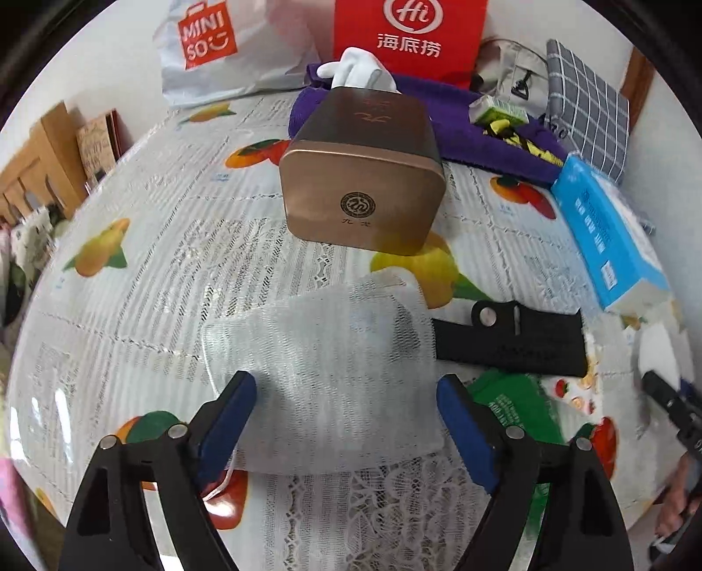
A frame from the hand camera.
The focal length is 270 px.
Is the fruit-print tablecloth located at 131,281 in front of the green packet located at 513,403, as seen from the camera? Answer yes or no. No.
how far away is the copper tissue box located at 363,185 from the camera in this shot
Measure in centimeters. Somewhere near 12 cm.
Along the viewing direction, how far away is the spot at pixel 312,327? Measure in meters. Somewhere near 0.13 m.
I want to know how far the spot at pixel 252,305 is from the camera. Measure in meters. Somewhere near 0.14 m.
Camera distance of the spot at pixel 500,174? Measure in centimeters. Maybe 22 cm.
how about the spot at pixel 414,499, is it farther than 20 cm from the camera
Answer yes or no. No.
